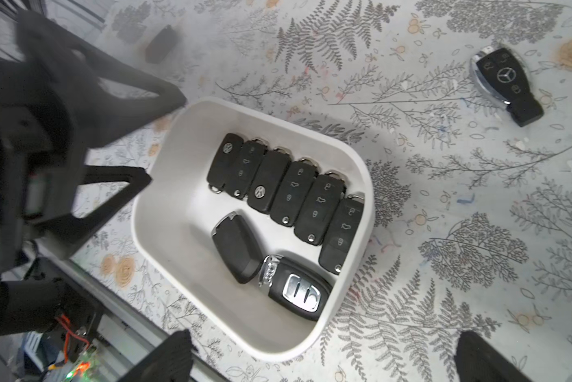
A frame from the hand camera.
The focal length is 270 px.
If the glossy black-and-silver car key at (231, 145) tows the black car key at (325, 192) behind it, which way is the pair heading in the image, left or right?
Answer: left
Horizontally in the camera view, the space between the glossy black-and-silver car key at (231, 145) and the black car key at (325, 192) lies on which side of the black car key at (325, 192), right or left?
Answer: left
